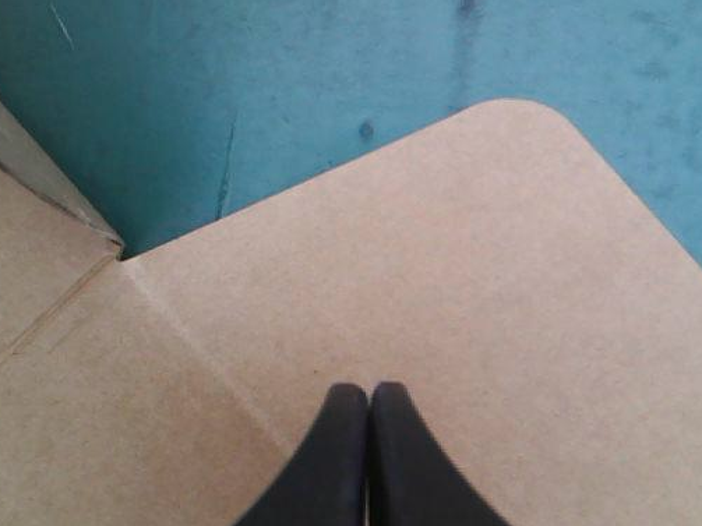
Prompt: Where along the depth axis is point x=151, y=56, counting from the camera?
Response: Looks like 6.4 inches.

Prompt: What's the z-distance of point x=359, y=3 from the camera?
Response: 6.2 inches from the camera.

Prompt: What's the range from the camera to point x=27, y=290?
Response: 6.6 inches.

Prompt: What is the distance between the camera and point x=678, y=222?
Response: It's about 6.1 inches away.

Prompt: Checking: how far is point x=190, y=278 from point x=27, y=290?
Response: roughly 1.6 inches

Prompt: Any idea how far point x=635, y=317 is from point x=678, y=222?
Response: Looks like 0.9 inches.

